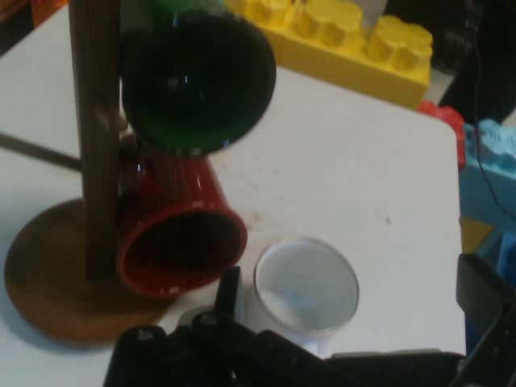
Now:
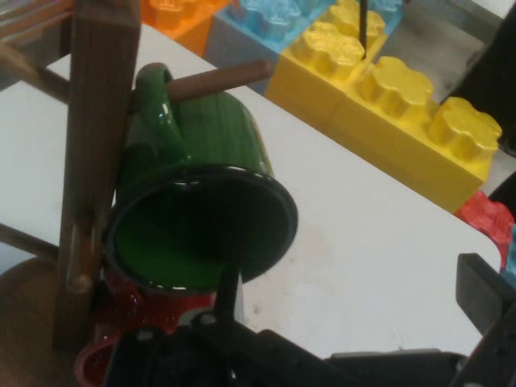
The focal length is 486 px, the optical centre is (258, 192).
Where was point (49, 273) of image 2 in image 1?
[65, 218]
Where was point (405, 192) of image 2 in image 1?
[359, 99]
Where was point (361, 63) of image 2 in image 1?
[292, 5]
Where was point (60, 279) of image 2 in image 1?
[87, 183]
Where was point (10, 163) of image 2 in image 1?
out of view
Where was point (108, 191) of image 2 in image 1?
[114, 75]
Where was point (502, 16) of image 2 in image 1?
out of view
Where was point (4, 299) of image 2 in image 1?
[31, 245]
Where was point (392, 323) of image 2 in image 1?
[374, 203]
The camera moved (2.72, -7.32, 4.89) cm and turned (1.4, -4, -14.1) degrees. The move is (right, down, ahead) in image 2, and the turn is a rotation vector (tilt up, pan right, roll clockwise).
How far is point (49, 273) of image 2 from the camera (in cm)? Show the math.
Match in image 1: (65, 218)
Lens distortion: small
Corrected for the turn = (65, 218) rotated by (-1.4, 4, 14.1) degrees = (101, 186)
Shift in y = 186 - 273 = -87 px
Pixels from centre = 186 - 192 = -6 px
Depth = (focal length * move down - pixels from centre * move ahead) / shift = (486 * (-7.32) - (-6) * 4.89) / (-87) = (-3557.52 - (-29.34)) / (-87) = -3528.18 / (-87) = 40.6 cm
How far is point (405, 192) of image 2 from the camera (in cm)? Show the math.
Match in image 1: (359, 99)
Lens distortion: small
Corrected for the turn = (359, 99) rotated by (-1.4, 4, 14.1) degrees = (413, 141)
Shift in y = 141 - 192 = -51 px
Pixels from centre = 141 - 192 = -51 px
Depth = (focal length * move down - pixels from centre * move ahead) / shift = (486 * (-7.32) - (-51) * 4.89) / (-51) = (-3557.52 - (-249.39)) / (-51) = -3308.13 / (-51) = 64.9 cm
